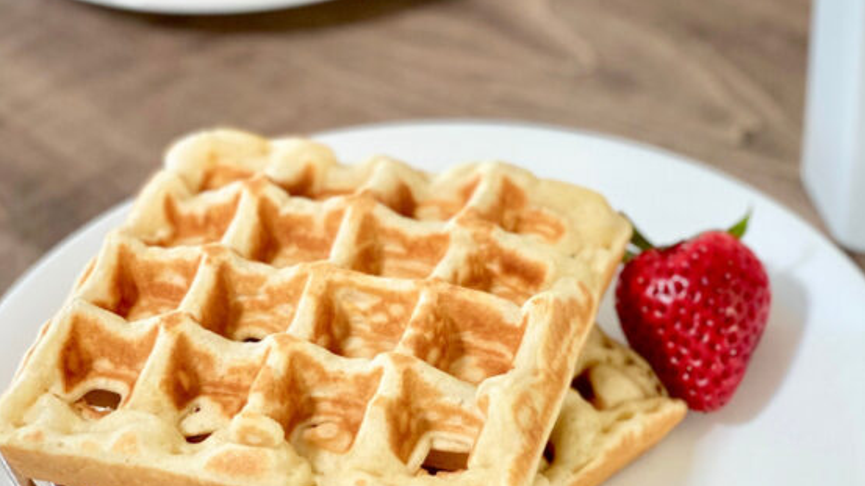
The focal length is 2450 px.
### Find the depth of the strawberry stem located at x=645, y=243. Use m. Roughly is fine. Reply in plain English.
From the lens, the strawberry stem located at x=645, y=243 is about 0.55 meters away.

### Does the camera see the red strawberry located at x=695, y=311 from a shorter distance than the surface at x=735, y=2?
yes

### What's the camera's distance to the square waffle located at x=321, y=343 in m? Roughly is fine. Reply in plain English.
The depth of the square waffle located at x=321, y=343 is 0.52 meters.

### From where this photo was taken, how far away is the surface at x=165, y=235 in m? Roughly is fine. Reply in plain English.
The distance between the camera and the surface at x=165, y=235 comes out to 0.55 meters.

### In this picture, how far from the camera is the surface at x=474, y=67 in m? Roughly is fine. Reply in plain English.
The camera sees the surface at x=474, y=67 at a depth of 0.69 meters.

